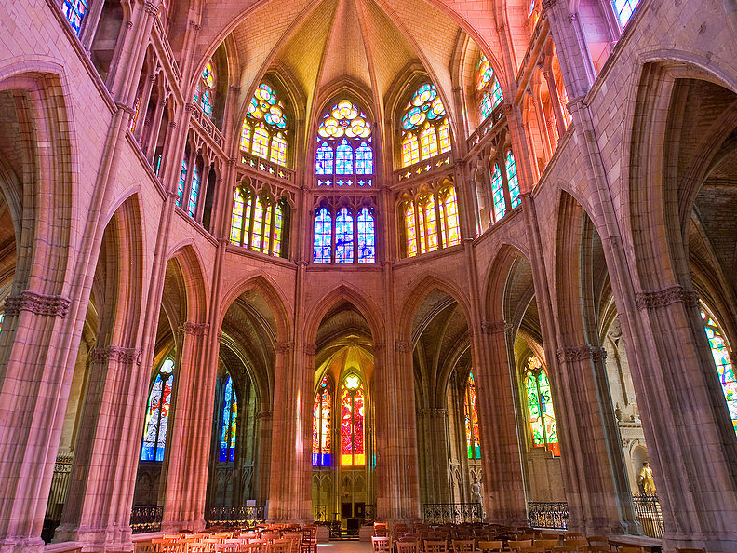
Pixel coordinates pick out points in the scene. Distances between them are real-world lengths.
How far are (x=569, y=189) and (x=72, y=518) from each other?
50.8ft

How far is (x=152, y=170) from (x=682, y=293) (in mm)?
14085

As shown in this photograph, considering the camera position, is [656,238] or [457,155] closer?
[656,238]

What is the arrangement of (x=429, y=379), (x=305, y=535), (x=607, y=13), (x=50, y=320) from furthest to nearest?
(x=429, y=379) > (x=305, y=535) > (x=607, y=13) > (x=50, y=320)

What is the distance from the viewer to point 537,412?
101ft

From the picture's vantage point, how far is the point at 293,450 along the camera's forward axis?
21.6 meters

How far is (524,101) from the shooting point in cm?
1954

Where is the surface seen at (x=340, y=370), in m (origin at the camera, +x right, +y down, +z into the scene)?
(-1.84, 5.94, 35.37)

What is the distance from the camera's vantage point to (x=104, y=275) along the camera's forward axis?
1600 cm

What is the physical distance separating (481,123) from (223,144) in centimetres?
1086

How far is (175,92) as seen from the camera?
61.0 feet

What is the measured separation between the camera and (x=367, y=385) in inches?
1397

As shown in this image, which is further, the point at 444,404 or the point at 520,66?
the point at 444,404

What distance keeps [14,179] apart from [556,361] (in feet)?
50.0

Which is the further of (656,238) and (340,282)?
(340,282)

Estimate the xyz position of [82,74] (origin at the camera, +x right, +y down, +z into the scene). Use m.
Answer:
(-6.40, -4.50, 11.92)

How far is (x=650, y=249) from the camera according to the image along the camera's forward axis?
12.0m

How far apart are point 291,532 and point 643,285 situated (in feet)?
35.1

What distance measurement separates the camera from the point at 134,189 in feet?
49.0

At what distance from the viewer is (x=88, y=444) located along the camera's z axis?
14.5m

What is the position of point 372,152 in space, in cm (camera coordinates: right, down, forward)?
(18, -617, 2731)

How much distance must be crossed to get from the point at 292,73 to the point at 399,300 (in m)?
12.7

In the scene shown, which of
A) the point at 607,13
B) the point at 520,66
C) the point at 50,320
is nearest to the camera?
the point at 50,320
